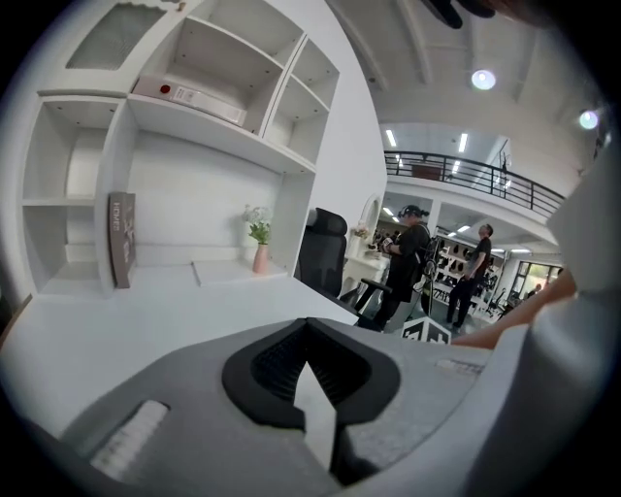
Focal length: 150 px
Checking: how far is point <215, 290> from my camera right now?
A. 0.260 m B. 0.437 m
B

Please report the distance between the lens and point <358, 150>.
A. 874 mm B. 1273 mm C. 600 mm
B

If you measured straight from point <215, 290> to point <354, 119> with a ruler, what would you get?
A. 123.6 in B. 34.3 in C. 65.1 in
C

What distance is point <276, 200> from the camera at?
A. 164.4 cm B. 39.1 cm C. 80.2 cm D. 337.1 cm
C

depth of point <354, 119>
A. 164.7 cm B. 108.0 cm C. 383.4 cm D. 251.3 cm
B

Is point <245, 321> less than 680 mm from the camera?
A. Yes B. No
A

